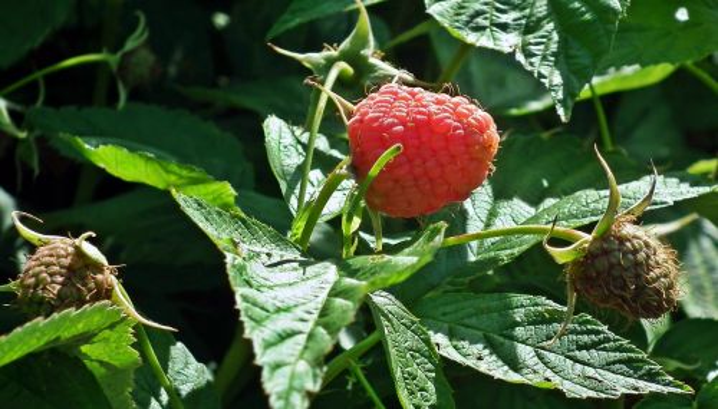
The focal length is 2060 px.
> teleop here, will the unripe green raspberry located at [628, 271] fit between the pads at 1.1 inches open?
Yes.
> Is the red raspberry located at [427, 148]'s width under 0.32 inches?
No.
